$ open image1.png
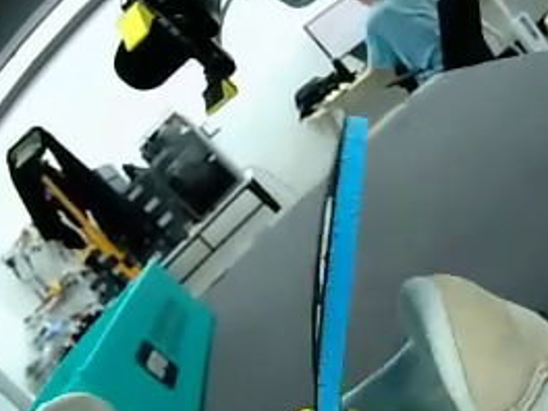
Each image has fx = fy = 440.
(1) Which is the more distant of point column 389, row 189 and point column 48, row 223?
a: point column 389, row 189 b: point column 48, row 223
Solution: b
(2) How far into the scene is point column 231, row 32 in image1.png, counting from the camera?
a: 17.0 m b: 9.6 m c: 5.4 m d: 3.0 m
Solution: d
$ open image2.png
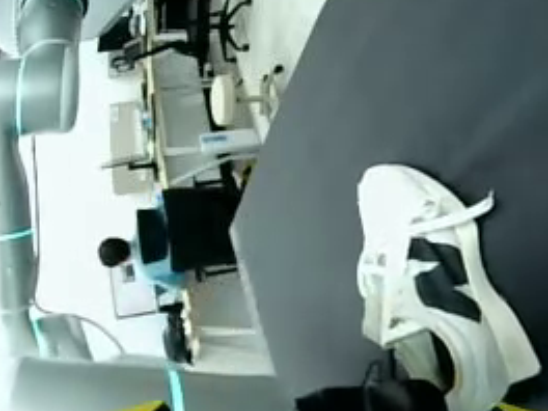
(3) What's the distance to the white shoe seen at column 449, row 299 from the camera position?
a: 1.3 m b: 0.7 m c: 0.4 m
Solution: c
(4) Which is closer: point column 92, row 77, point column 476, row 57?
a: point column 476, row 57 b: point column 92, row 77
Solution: a
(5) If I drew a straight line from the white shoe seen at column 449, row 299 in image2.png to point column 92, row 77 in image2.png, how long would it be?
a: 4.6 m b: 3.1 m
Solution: a
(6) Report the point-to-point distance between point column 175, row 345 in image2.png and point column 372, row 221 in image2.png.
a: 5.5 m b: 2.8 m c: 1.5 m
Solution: b
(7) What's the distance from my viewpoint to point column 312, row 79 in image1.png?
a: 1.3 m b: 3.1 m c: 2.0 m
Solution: b
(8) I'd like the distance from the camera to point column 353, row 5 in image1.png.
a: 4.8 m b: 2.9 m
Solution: b
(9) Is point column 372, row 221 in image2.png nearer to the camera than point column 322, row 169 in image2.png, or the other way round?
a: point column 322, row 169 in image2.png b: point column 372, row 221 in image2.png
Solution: b
